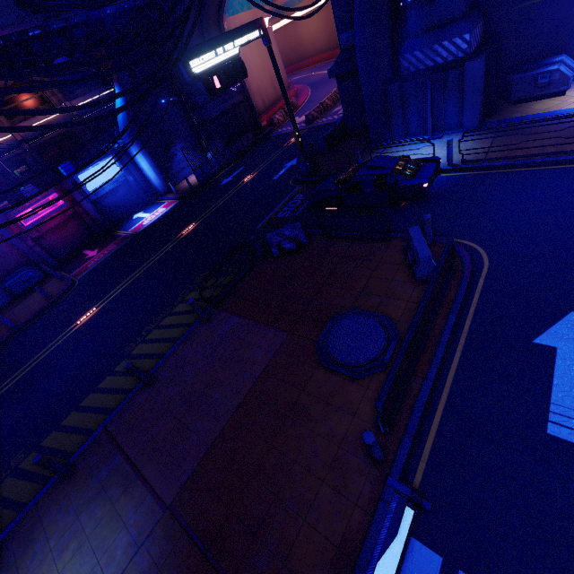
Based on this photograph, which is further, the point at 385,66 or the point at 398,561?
the point at 385,66

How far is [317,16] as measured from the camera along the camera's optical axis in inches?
1994

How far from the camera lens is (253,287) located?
11.0 m

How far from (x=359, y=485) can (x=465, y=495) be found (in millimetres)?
1743

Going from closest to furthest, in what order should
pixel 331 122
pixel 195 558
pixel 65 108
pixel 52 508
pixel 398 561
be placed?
1. pixel 398 561
2. pixel 195 558
3. pixel 65 108
4. pixel 52 508
5. pixel 331 122

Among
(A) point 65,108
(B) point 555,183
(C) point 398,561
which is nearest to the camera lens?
(C) point 398,561

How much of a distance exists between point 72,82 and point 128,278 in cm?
1164

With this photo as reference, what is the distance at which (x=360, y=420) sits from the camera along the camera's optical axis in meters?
6.14

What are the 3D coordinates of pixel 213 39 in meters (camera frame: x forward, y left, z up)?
(11.27, 2.91, 9.71)

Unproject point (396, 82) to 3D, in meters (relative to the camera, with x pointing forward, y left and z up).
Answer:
(13.84, -5.30, 9.88)

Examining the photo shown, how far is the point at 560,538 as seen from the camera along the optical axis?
164 inches

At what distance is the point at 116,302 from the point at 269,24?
68.5 m

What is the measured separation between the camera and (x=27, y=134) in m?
23.8

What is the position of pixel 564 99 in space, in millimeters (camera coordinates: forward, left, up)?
(12469, -12060, 8163)

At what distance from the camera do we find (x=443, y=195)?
36.2 feet

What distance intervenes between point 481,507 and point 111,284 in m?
18.2

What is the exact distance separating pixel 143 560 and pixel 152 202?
1045 inches

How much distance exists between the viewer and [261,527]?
5414 mm

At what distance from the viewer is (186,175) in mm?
27625

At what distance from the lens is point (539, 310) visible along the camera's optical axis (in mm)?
6598

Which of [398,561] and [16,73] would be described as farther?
[16,73]

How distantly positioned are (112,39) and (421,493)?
28.3m
